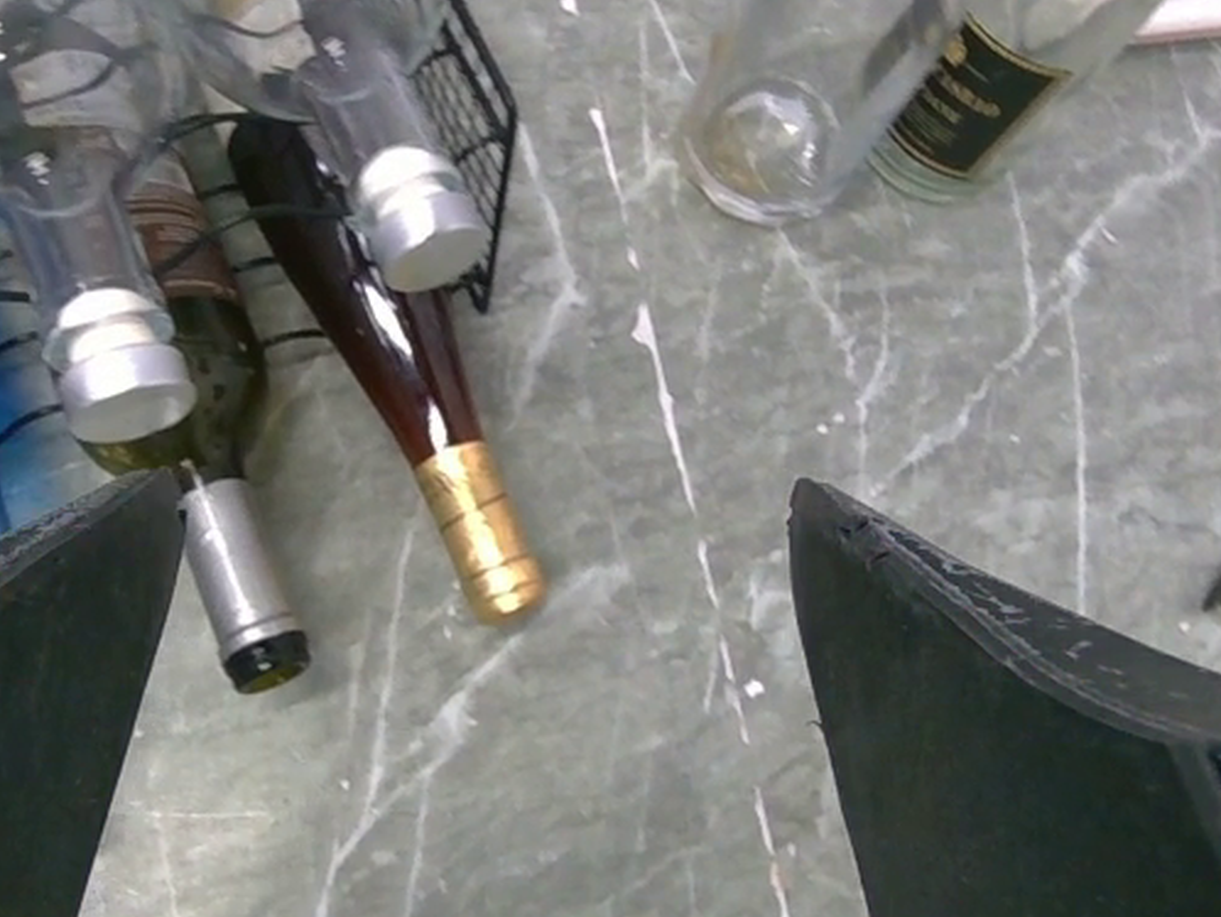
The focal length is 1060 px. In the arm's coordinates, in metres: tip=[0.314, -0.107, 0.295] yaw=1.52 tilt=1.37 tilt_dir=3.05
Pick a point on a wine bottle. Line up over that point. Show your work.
Wine bottle: at (393, 332)
Where the gripper would land: (392, 763)
Gap right in the picture: about -0.012 m
Gap up in the picture: about 0.147 m
Picture right, in the arm's axes = (cos(yaw), sin(yaw)) = (cos(1.52), sin(1.52)) = (0.051, 0.999)
Picture up, in the arm's axes = (-sin(yaw), cos(yaw)) = (-0.999, 0.051)
Move = gap right * picture right + gap up * picture up = -0.012 * (0.051, 0.999) + 0.147 * (-0.999, 0.051) = (-0.147, -0.004) m
Goal = tip + move = (0.314, -0.107) + (-0.147, -0.004) = (0.167, -0.111) m
Distance to move = sqrt((-0.147)^2 + (-0.004)^2) = 0.147 m
Already lined up (within 0.02 m)? 0.147 >= 0.02, so no
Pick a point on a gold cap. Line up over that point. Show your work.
Gold cap: at (459, 479)
Where the gripper would land: (392, 763)
Gap right in the picture: about 0.015 m
Gap up in the picture: about 0.091 m
Picture right, in the arm's axes = (cos(yaw), sin(yaw)) = (cos(1.52), sin(1.52)) = (0.051, 0.999)
Picture up, in the arm's axes = (-sin(yaw), cos(yaw)) = (-0.999, 0.051)
Move = gap right * picture right + gap up * picture up = 0.015 * (0.051, 0.999) + 0.091 * (-0.999, 0.051) = (-0.090, 0.020) m
Goal = tip + move = (0.314, -0.107) + (-0.090, 0.020) = (0.224, -0.087) m
Distance to move = sqrt((-0.090)^2 + 0.020^2) = 0.092 m
Already lined up (within 0.02 m)? 0.092 >= 0.02, so no
